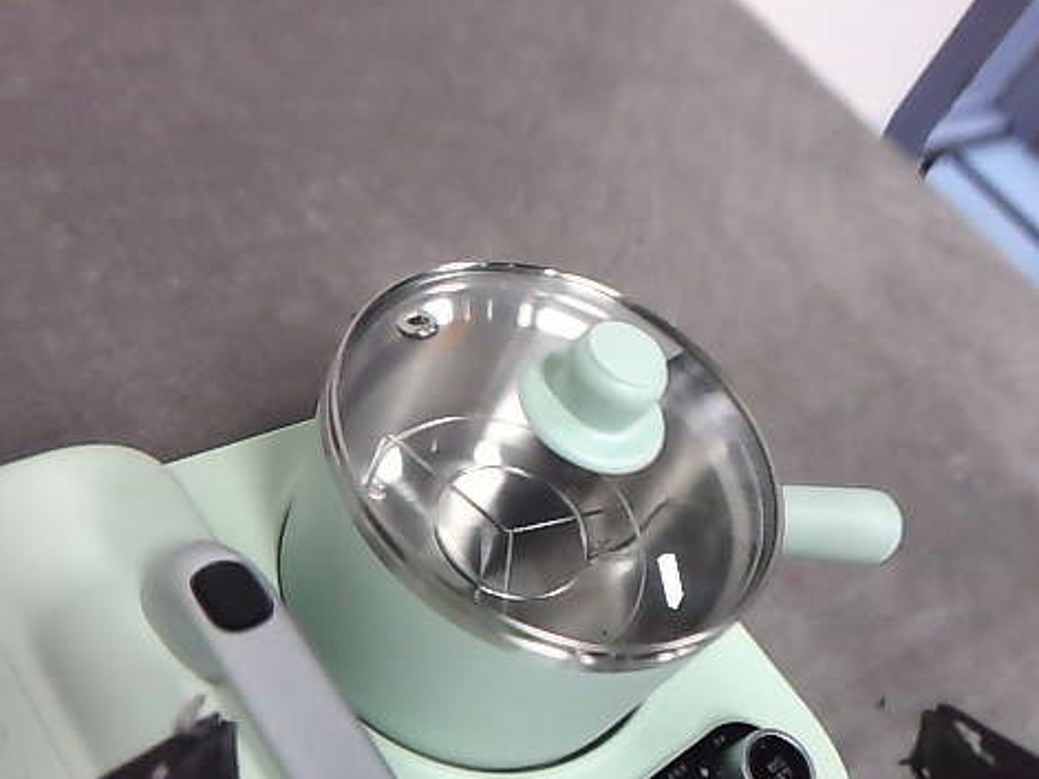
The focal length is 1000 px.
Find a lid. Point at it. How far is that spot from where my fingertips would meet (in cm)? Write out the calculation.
Where the fingertips would meet: at (587, 742), depth ≈ 12.3 cm
Lid: at (477, 424), depth ≈ 33.4 cm
Forward = object depth − fingertip depth = 33.4 − 12.3 = 21.1 cm
Right of the fingertips ≈ -3.5 cm
Down from the fingertips ≈ -5.6 cm
Distance = √(forward² + right² + down²) = √(21.1² + (-3.5)² + (-5.6)²) = 22.1 cm
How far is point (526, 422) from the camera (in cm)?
33.3
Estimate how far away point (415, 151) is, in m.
0.623
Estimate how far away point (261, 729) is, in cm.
25.5
